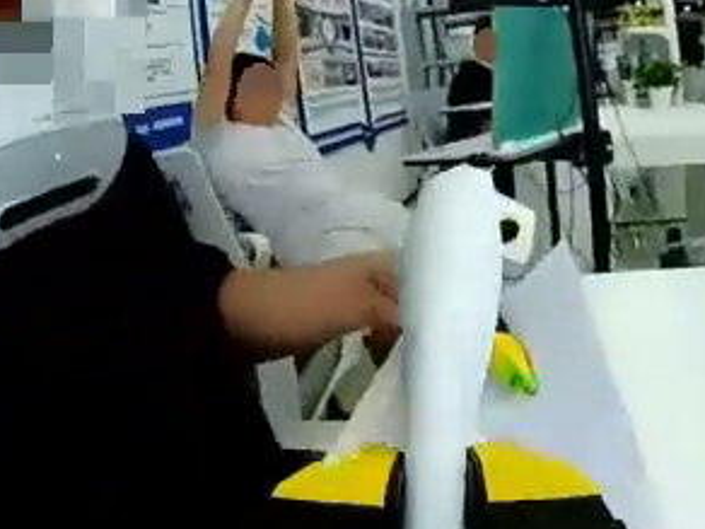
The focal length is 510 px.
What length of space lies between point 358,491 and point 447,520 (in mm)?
22

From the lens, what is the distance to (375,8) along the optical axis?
3.758 meters

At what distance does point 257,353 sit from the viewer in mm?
520

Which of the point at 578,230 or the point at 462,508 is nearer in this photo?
the point at 462,508

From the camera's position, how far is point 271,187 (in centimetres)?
154.2

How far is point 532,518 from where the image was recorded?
0.077 meters

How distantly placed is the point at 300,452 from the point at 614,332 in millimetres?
356

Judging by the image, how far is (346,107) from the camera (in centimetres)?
328.7

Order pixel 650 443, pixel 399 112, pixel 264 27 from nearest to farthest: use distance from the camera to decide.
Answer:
pixel 650 443
pixel 264 27
pixel 399 112

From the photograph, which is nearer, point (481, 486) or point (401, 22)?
point (481, 486)

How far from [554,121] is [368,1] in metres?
3.288

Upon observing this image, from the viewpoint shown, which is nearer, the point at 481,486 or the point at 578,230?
the point at 481,486

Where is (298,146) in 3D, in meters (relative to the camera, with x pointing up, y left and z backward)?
(0.387, 0.186, -1.650)

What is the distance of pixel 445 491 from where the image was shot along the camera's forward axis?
0.104m

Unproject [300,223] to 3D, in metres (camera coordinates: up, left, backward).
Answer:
(0.121, 0.157, -1.524)

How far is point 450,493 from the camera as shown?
103mm

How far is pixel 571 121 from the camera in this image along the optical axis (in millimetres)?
906

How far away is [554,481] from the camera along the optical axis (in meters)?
0.090

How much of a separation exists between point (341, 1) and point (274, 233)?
93.97 inches

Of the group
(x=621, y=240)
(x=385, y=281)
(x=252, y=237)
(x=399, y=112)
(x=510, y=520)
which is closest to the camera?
(x=510, y=520)

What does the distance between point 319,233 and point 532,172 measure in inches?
34.63

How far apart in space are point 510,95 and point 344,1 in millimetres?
2925

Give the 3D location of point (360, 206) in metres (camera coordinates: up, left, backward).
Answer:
(0.176, -0.025, -1.547)
